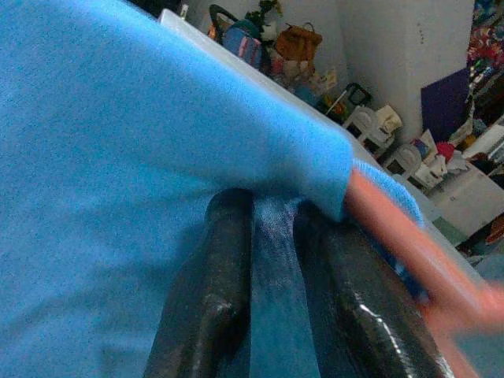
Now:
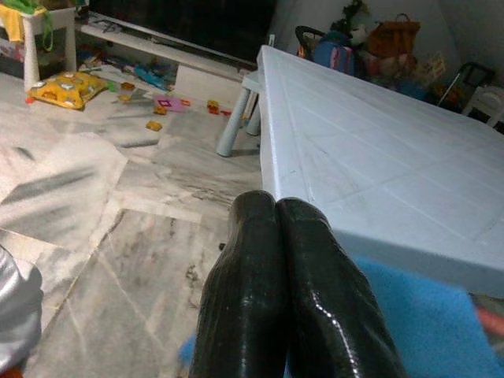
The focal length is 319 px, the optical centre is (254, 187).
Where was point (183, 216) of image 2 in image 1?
hidden
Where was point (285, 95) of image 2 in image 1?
hidden
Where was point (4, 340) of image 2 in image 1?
out of view
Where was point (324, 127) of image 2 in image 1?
hidden
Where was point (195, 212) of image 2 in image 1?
hidden
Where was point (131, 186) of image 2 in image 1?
out of view
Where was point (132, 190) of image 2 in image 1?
out of view
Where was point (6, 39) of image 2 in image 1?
out of view
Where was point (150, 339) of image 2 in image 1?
out of view
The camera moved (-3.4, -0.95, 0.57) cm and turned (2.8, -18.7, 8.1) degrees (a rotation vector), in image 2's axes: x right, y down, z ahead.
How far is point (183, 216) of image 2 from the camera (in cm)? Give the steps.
Same point in image 1: hidden, so can't triangulate
Depth ~ 126.2 cm
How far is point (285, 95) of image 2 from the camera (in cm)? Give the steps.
Same point in image 1: hidden, so can't triangulate
Depth ~ 58.0 cm
